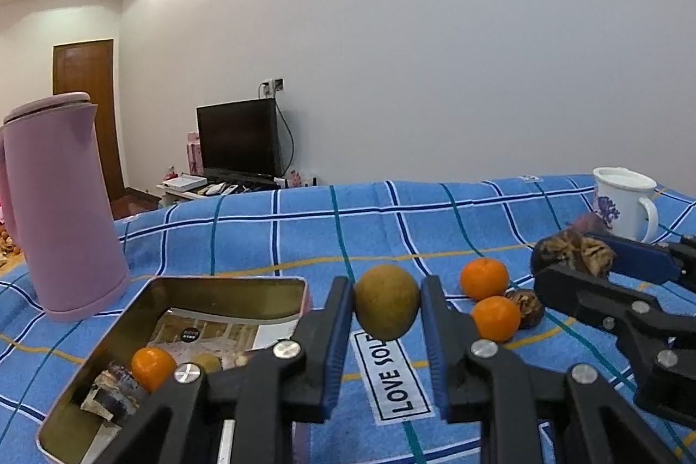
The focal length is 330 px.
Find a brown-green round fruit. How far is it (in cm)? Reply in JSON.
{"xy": [386, 301], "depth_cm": 11.4}
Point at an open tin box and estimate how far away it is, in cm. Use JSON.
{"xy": [124, 320], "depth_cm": 18.0}
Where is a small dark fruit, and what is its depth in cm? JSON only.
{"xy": [527, 306], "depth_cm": 25.0}
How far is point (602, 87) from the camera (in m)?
1.042
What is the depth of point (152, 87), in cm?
247.5
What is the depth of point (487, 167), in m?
1.359
